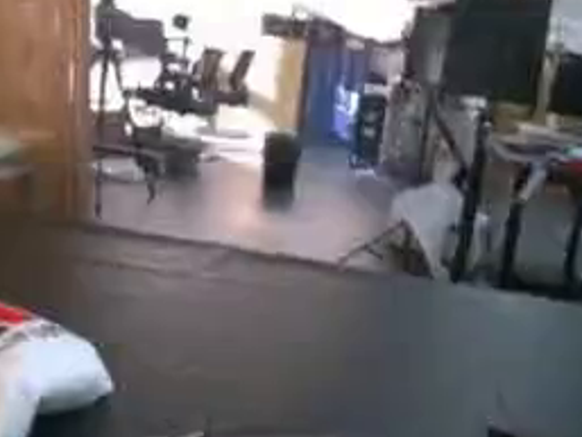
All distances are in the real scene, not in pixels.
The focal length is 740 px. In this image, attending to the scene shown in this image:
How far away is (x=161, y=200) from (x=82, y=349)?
463.2 centimetres

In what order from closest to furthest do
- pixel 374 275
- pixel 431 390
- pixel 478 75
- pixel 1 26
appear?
1. pixel 431 390
2. pixel 374 275
3. pixel 1 26
4. pixel 478 75

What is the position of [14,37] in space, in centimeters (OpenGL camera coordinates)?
(-58.1, 37.9, -160.2)

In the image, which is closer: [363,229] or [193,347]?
[193,347]

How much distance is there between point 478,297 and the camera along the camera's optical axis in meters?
0.72

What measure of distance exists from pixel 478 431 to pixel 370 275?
12.49 inches

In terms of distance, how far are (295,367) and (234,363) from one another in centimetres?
4.3

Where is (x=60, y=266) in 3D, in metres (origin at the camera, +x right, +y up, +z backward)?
(-0.206, -0.043, -0.668)

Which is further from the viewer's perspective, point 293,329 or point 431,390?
point 293,329

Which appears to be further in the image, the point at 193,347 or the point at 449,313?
the point at 449,313

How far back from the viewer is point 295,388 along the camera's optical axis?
0.48 m

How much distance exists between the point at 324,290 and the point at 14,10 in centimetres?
120.0

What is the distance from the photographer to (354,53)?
6.54 m

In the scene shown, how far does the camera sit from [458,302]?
706 mm

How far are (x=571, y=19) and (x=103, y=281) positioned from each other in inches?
243.79

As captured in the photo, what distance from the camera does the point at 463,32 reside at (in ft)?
8.20

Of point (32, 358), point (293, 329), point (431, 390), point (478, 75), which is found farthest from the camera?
point (478, 75)

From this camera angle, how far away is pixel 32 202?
1428mm

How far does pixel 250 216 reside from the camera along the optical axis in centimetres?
486.0

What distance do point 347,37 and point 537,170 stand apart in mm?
4466

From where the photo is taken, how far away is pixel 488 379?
0.53 meters

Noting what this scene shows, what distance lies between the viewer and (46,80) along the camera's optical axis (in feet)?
5.20

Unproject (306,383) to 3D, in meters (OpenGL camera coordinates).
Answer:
(0.011, -0.111, -0.488)
